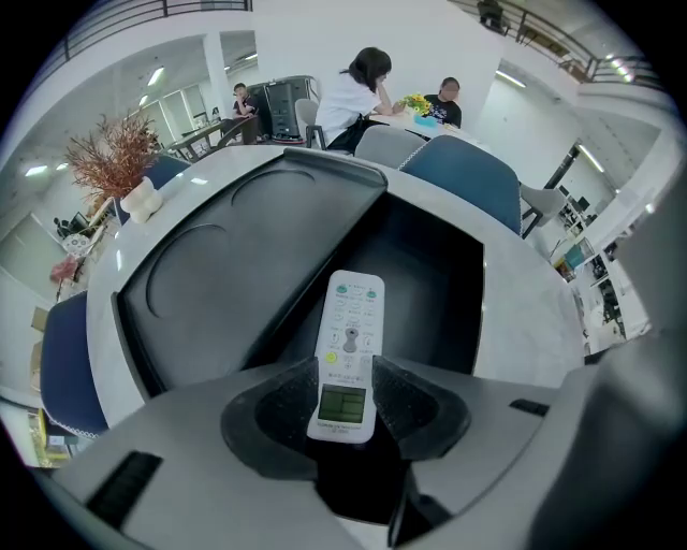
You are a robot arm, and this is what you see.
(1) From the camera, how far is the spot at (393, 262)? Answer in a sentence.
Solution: Relative to the camera, the spot at (393, 262) sits at a depth of 6.9 inches.
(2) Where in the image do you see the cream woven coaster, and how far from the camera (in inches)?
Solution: This image doesn't seem to have a cream woven coaster in it.
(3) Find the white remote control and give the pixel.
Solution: (349, 349)
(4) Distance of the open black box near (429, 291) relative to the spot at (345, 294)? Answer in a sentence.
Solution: A straight line from the spot at (345, 294) to the open black box near (429, 291) would be 3.8 inches long.
